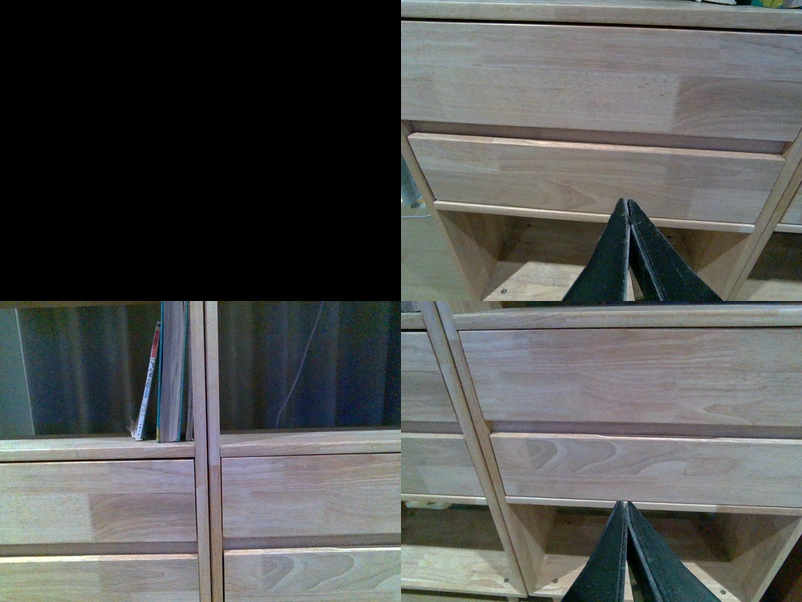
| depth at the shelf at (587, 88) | 32.8 cm |
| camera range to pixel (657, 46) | 29.5 cm |
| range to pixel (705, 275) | 65.5 cm |
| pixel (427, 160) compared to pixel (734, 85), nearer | pixel (734, 85) |
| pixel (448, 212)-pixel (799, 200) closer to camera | pixel (799, 200) |
